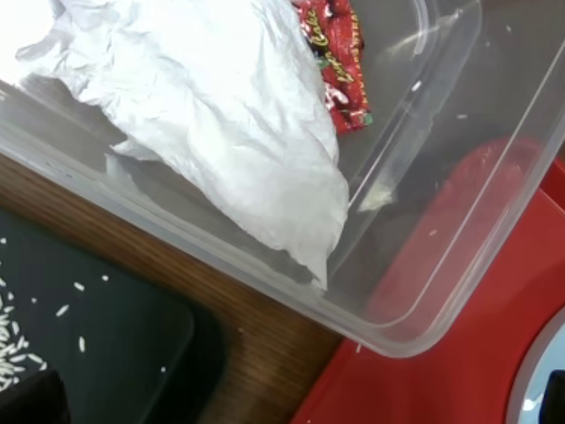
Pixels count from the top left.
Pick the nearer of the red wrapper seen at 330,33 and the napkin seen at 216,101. napkin
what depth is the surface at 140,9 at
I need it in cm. 19
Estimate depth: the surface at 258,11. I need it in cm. 19
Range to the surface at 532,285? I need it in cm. 30
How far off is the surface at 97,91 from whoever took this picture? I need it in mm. 191
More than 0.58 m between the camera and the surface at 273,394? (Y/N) N
